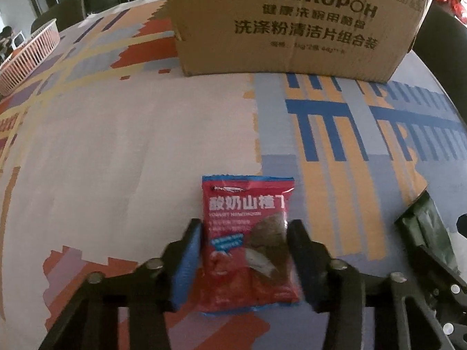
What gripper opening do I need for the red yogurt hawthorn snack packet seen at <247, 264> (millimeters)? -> A grasp on the red yogurt hawthorn snack packet seen at <247, 264> requires a jaw opening of about 44 mm.
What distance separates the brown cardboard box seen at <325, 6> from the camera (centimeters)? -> From the lens, the brown cardboard box seen at <325, 6> is about 11.8 cm away.
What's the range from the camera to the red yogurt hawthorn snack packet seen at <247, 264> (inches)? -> Measured from the camera, the red yogurt hawthorn snack packet seen at <247, 264> is 4.0 in away.
